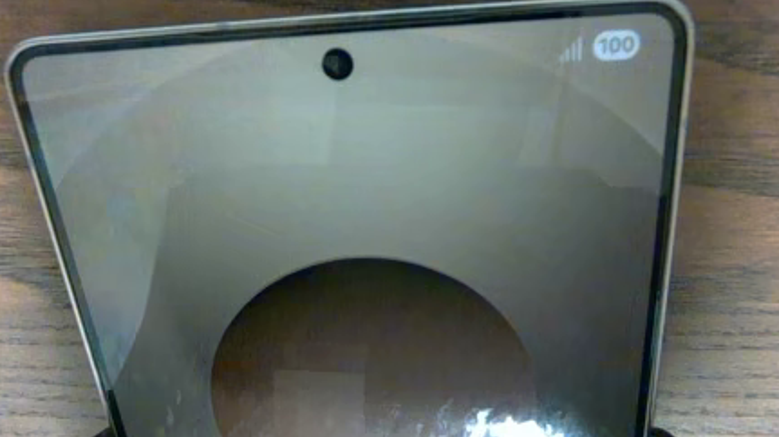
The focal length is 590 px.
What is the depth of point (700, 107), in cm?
7.4
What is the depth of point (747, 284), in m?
0.083
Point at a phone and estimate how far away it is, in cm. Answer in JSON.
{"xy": [356, 192], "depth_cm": 7.5}
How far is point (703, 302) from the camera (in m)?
0.084
